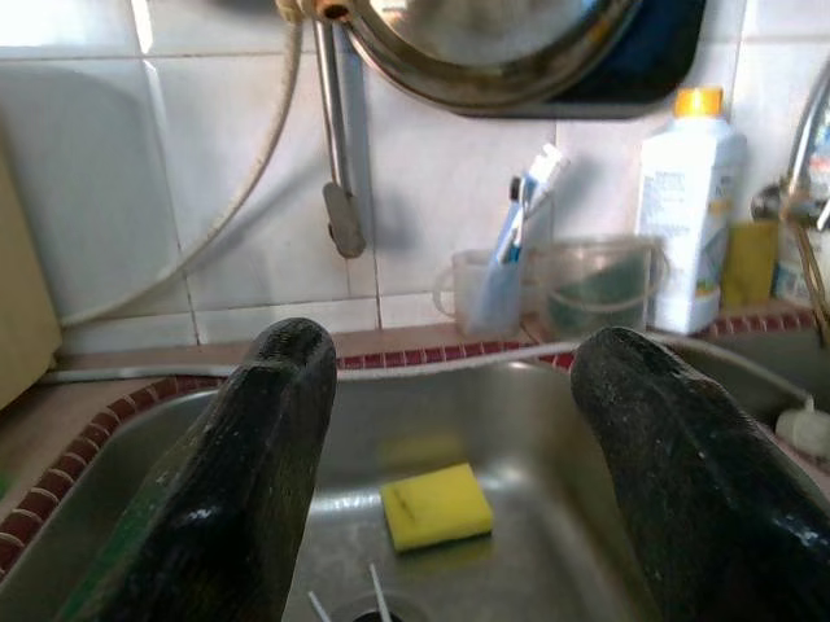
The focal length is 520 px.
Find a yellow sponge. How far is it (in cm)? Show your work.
Location: (437, 507)
Edges: (387, 520), (484, 496)
Span in pixels = √((484 − 387)² + (520 − 496)²) = 100 px
Physical span ≈ 9.5 cm
Distance = focal length × physical span / span in pixels = 520 × 9.5 / 100 = 49.4 cm
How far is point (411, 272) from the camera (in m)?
0.556
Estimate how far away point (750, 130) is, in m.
0.563
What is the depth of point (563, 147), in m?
0.537
